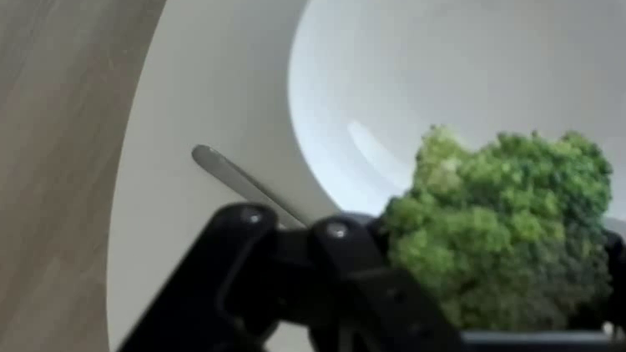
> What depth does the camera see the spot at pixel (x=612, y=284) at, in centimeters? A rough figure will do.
11 cm.
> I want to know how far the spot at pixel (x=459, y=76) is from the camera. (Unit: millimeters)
317 mm.
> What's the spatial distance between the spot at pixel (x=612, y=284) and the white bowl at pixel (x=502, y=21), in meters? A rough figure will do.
0.22 m.
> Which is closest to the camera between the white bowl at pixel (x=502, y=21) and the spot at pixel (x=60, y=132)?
The white bowl at pixel (x=502, y=21).
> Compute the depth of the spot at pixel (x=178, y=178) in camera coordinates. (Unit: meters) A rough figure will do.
0.37 m.
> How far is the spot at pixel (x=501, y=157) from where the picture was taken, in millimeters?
136 mm.
